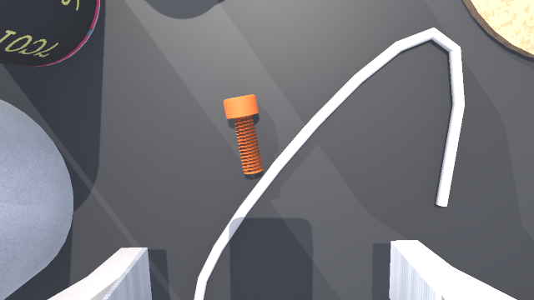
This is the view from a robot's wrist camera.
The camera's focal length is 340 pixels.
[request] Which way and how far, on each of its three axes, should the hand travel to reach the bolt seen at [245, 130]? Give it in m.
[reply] 0.009 metres left / 0.050 metres up / 0.013 metres forward
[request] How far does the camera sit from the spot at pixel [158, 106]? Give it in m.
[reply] 0.135 metres
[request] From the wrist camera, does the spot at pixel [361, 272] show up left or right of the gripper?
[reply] Right
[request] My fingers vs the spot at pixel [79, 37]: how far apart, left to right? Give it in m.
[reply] 0.067 metres left
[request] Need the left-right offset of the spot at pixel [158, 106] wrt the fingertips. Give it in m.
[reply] 0.044 metres left
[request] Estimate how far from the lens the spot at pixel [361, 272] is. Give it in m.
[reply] 0.146 metres
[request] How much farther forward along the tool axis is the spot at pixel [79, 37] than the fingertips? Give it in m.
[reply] 0.013 metres
